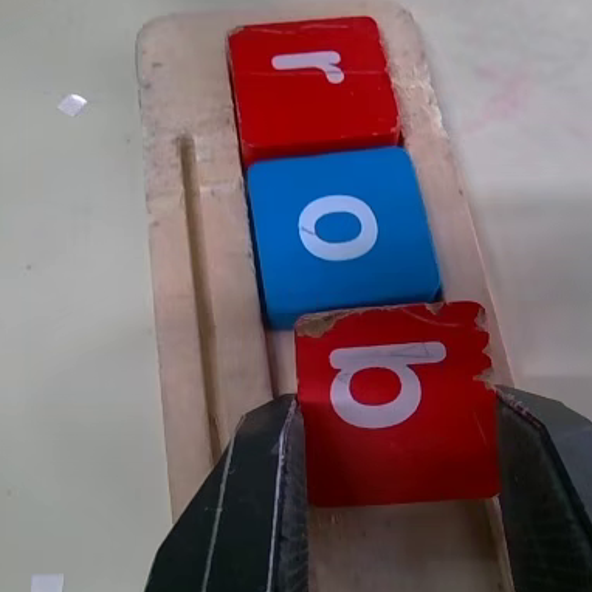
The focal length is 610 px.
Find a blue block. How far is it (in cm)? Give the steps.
Pixel: (338, 219)
Edges: (258, 247), (425, 220)
Span in pixels = √((425 - 258)² + (247 - 220)²) = 169 px
Real span ≈ 3.0 cm
Distance = focal length · real span / span in pixels = 610 · 3.0 / 169 = 10.8 cm
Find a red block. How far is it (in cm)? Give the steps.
Pixel: (397, 400)
Edges: (391, 308), (404, 501)
Span in pixels = √((404 - 391)² + (501 - 308)²) = 193 px
Real span ≈ 2.9 cm
Distance = focal length · real span / span in pixels = 610 · 2.9 / 193 = 9.2 cm
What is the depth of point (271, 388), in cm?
10.4
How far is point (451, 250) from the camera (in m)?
0.113
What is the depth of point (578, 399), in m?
0.109
